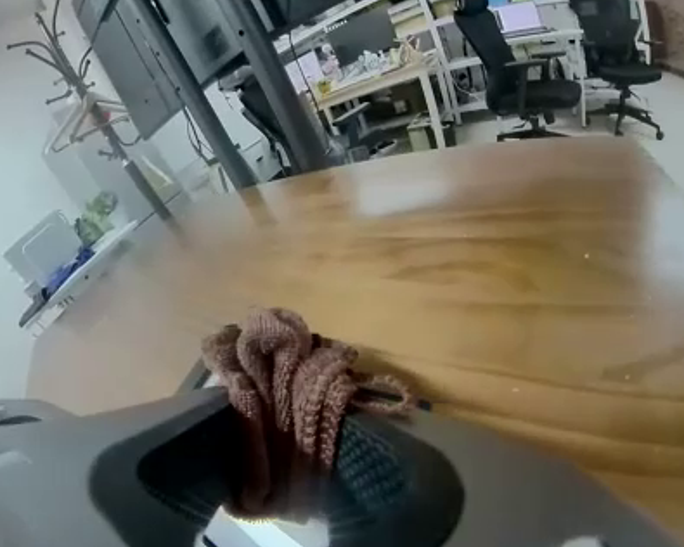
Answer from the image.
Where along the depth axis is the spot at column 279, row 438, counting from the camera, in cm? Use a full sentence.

The range from the camera to the spot at column 279, row 438 is 8.4 cm.

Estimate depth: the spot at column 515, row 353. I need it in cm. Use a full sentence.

The depth at the spot at column 515, row 353 is 12.3 cm.

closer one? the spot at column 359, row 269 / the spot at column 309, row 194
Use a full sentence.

Weighing the spot at column 359, row 269 against the spot at column 309, row 194 for camera distance, the nearer is the spot at column 359, row 269.

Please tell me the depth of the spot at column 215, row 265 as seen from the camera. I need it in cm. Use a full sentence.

Looking through the camera, the spot at column 215, row 265 is about 30.5 cm away.

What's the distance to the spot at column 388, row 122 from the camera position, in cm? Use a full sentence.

The depth of the spot at column 388, row 122 is 270.9 cm.

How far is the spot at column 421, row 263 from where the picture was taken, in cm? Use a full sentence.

The camera sees the spot at column 421, row 263 at a depth of 19.1 cm.

